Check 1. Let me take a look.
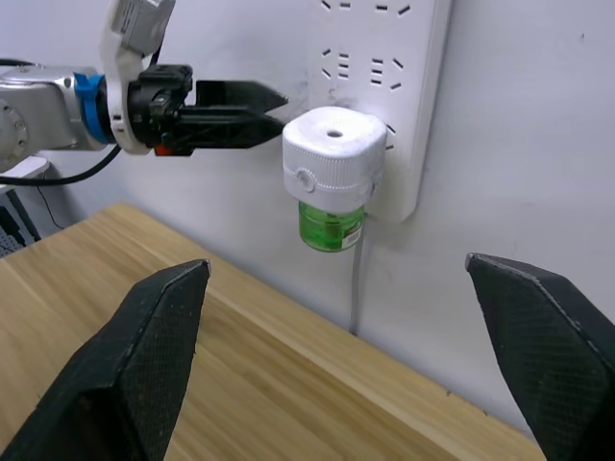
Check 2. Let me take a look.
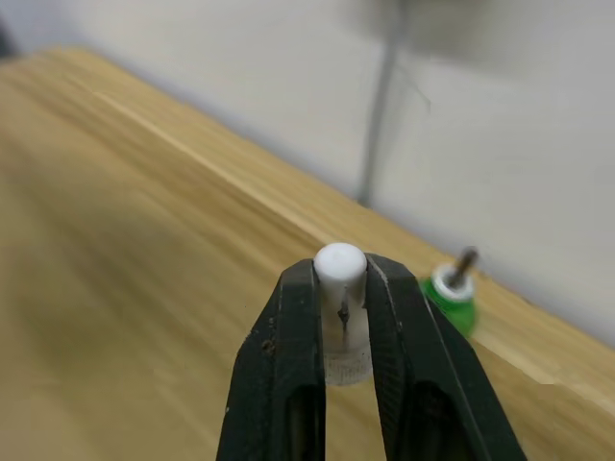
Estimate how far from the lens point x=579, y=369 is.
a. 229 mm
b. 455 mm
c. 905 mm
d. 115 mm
a.
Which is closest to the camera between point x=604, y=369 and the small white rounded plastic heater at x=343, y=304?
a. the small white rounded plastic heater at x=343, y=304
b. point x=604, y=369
a.
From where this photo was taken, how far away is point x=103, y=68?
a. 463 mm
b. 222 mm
a.
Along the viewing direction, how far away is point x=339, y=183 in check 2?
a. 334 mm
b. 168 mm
a.
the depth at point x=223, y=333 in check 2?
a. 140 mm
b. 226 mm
b.
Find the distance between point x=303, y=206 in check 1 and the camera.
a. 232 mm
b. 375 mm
a.
